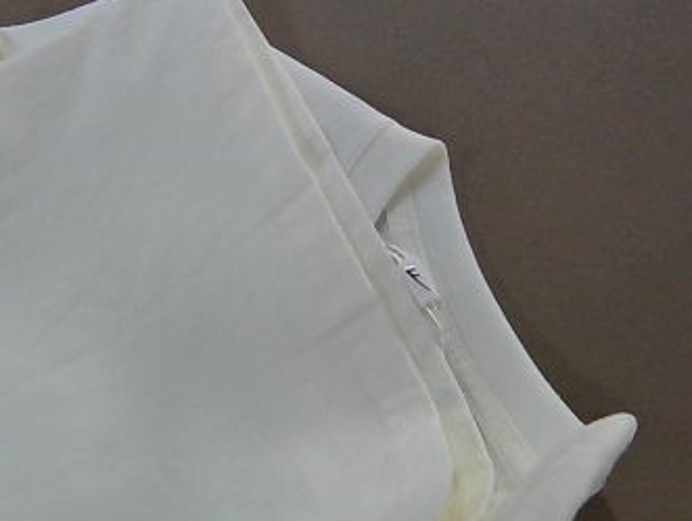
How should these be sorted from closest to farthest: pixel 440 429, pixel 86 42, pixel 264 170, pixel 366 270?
pixel 440 429, pixel 366 270, pixel 264 170, pixel 86 42

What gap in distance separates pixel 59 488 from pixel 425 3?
238 mm

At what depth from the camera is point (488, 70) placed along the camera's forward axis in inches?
14.39

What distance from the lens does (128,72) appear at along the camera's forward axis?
15.66 inches

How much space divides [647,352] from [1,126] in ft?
0.92

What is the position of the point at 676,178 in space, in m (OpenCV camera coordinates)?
(0.115, -0.029, 0.337)

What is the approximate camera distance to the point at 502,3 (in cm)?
36.9

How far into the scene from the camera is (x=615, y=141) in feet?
1.13

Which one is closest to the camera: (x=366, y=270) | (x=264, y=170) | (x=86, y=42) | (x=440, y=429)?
(x=440, y=429)

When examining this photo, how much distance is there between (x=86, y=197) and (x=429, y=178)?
14.3cm

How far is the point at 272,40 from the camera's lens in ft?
1.30

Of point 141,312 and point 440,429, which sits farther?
point 141,312

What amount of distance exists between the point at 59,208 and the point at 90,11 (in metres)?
0.09

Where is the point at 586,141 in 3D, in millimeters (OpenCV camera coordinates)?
(87, -43, 349)

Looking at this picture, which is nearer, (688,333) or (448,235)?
(688,333)

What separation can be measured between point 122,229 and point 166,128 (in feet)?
0.14

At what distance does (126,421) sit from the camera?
0.37 m

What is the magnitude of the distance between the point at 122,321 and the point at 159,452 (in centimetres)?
5.4

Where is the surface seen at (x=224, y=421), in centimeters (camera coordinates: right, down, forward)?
(-4.4, 5.8, 35.3)

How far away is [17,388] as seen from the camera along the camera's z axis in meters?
0.40

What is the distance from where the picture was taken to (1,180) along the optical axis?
41.3cm

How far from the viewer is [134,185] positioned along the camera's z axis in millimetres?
388
